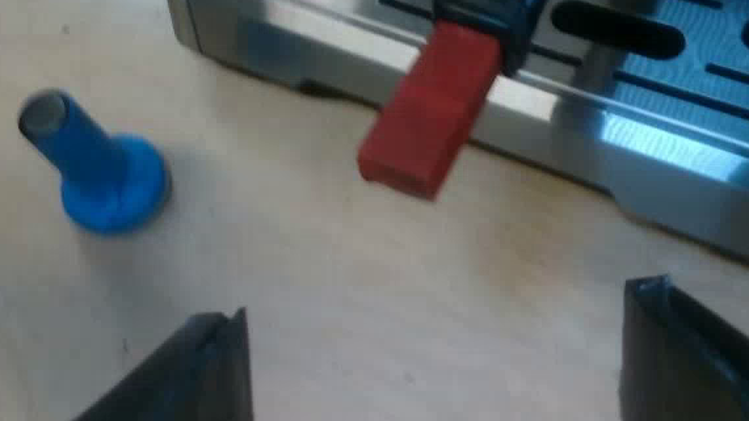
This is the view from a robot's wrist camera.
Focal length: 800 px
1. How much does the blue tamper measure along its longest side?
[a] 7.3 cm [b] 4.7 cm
a
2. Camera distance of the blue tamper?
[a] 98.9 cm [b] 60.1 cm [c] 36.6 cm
c
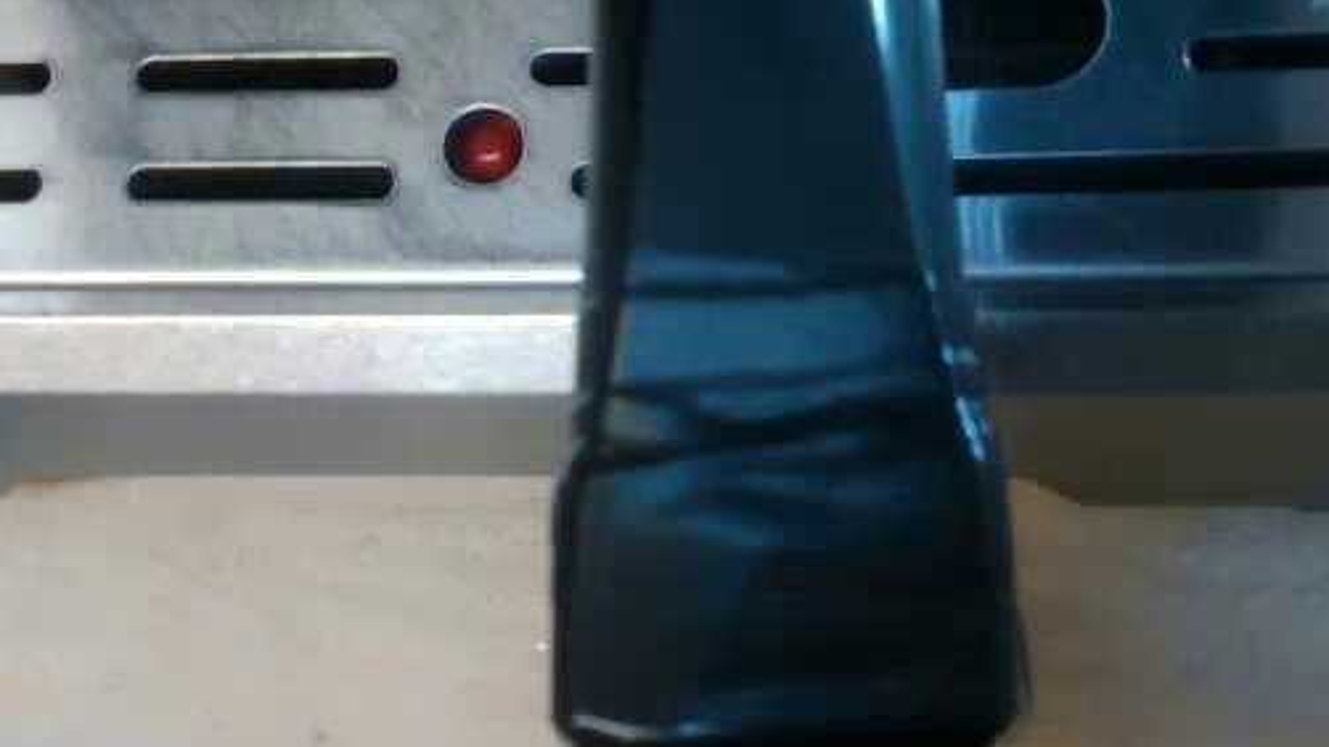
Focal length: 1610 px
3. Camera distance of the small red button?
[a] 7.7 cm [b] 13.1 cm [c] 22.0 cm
c
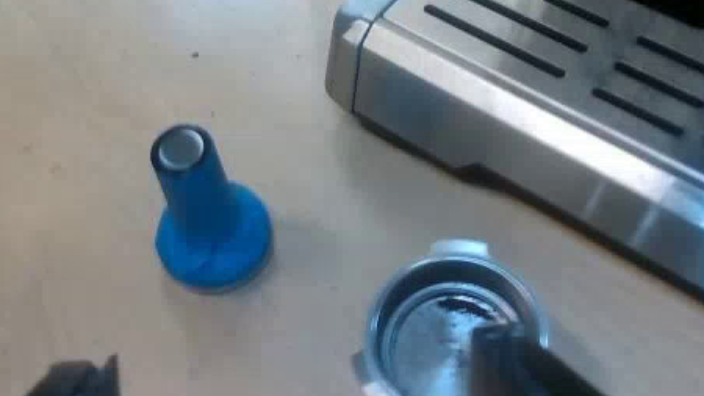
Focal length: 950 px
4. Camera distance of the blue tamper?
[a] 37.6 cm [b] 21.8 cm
a
